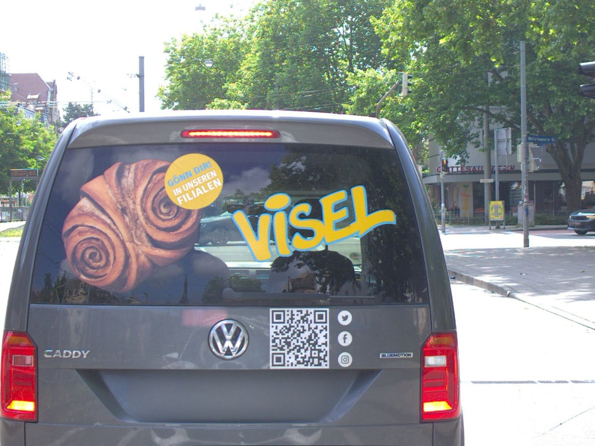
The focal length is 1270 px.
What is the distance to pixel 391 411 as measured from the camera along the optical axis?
422 centimetres

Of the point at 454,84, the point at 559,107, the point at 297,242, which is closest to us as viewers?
the point at 297,242

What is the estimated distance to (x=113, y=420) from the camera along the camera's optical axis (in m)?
4.19

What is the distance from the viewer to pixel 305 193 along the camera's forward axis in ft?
14.1

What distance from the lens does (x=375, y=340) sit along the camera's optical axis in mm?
4223

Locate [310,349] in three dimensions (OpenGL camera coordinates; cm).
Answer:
(4, -41, -417)

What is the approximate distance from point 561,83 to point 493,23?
26305 mm

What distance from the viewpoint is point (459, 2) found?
3519 centimetres

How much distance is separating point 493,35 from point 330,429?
3553 centimetres

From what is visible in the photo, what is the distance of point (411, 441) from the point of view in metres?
4.27

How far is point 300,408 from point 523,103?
67.5 metres

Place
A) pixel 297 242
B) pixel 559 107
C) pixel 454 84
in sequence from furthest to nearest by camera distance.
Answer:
1. pixel 559 107
2. pixel 454 84
3. pixel 297 242

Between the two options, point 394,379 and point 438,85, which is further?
point 438,85

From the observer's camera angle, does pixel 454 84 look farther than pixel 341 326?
Yes

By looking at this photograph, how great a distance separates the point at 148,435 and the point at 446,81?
65804 millimetres

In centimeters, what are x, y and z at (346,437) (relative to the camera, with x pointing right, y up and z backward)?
(16, -71, -422)

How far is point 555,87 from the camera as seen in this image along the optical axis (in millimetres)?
64383

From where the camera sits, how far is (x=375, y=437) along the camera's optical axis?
13.8 feet

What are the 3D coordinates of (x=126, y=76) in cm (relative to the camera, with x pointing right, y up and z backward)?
(-766, 657, -5720)

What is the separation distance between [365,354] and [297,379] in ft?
0.78

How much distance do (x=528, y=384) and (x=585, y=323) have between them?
5.12 meters

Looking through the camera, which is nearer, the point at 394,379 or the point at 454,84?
the point at 394,379

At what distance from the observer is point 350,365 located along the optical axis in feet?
13.7
